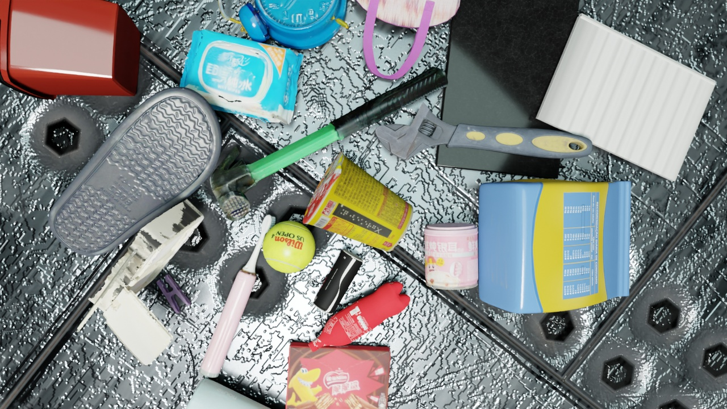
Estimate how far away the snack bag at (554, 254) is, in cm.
65.5
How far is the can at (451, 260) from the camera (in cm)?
66.0
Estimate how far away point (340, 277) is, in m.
0.66
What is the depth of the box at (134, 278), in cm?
58.6
